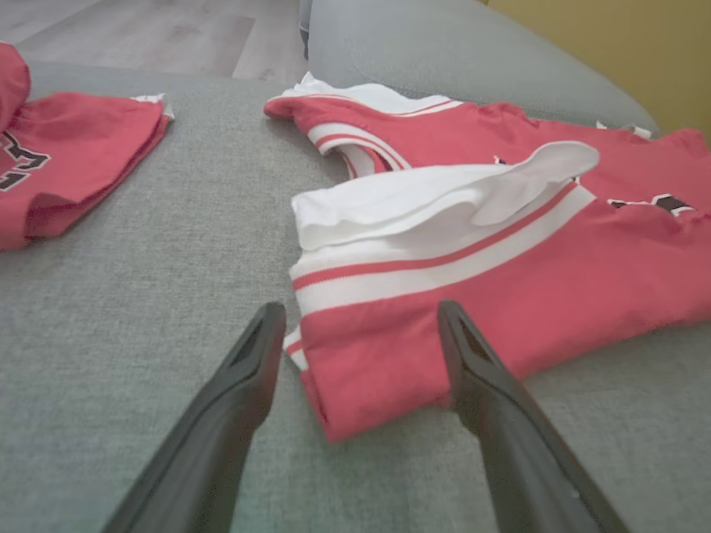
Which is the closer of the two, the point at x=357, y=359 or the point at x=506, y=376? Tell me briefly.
Should be the point at x=506, y=376.
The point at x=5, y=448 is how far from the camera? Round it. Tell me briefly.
Roughly 10 cm from the viewpoint.
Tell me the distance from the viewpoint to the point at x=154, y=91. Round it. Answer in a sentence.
I'd say 27 cm.
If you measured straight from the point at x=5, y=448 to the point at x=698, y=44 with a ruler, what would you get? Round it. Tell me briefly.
About 95 cm, straight-line.
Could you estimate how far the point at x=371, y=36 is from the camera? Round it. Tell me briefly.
62 cm, roughly.
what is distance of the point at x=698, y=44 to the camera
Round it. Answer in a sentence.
I'd estimate 62 cm.
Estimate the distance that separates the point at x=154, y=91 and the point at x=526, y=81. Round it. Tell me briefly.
Straight line: 52 cm.
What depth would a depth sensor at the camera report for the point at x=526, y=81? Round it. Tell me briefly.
Somewhere near 58 cm.
